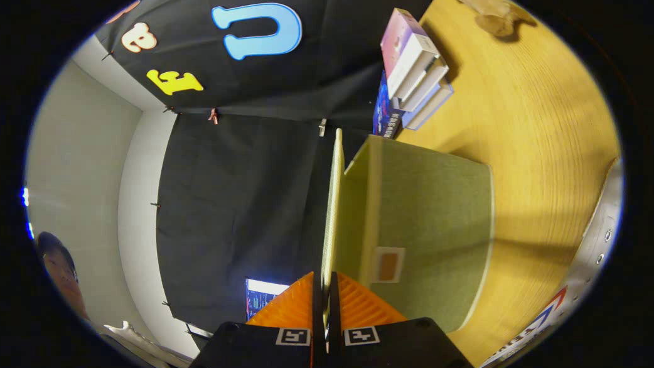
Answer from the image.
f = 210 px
I'd like the distance from the camera to the green box located at 428,218. Give it in centimetres. No need to be exact.
16 cm
Give me the direct distance from the lit screen located at 262,296 to the green box located at 428,218. Give it in centimetres. No need to be exact.
94 cm
Who is nearer to the camera, pixel 342,43 or the lit screen located at 262,296?
pixel 342,43
Let me know the depth of pixel 457,95. Give it in centimetres. No need to be exact.
26 cm
Which sits closer to the camera, pixel 397,267 or pixel 371,130, in this frame?
pixel 397,267
Pixel 314,319 vs pixel 173,252: is the first one farther from the camera? (yes/no)
no
